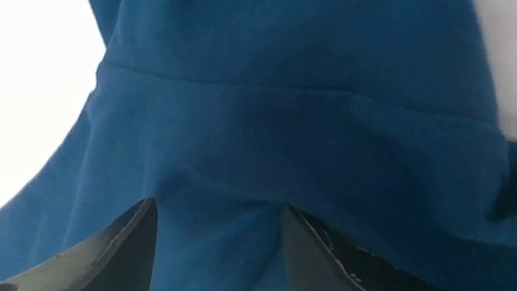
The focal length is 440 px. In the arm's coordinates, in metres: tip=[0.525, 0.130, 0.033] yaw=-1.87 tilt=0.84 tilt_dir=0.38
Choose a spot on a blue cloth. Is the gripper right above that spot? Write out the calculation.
Blue cloth: at (309, 23)
Going straight down, the gripper lands at: (230, 207)
Gap right in the image: about 0.027 m
Gap up in the image: about 0.063 m
Image right, in the arm's axes = (cos(yaw), sin(yaw)) = (cos(-1.87), sin(-1.87)) = (-0.295, -0.956)
Image up, in the arm's axes = (-sin(yaw), cos(yaw)) = (0.956, -0.295)
Move = gap right * image right + gap up * image up = 0.027 * (-0.295, -0.956) + 0.063 * (0.956, -0.295) = (0.052, -0.044) m
Goal = tip + move = (0.525, 0.130) + (0.052, -0.044) = (0.577, 0.086) m
Distance to move = sqrt(0.052^2 + (-0.044)^2) = 0.068 m
Lined up (within 0.02 m)? 0.068 >= 0.02, so no
